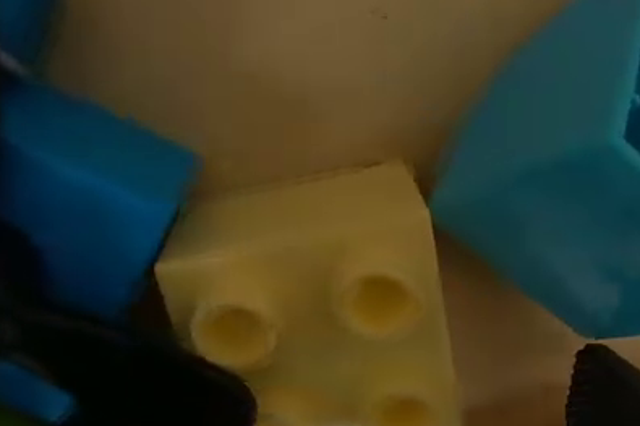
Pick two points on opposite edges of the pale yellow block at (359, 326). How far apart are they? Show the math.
Actual span: about 2.7 cm
Endpoints: (208, 356), (442, 310)
Span in the image = sqrt((442 - 208)^2 + (356 - 310)^2) = 238 px
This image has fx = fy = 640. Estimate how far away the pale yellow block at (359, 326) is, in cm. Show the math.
Distance from the camera = focal length * actual span / span in the image = 640 * 2.7 / 238 = 7.3 cm
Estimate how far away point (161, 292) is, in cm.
7.0
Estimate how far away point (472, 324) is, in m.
0.098
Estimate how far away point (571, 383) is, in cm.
9.6
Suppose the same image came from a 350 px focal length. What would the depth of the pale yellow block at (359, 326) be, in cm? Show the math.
Distance from the camera = focal length * actual span / span in the image = 350 * 2.7 / 238 = 4.0 cm
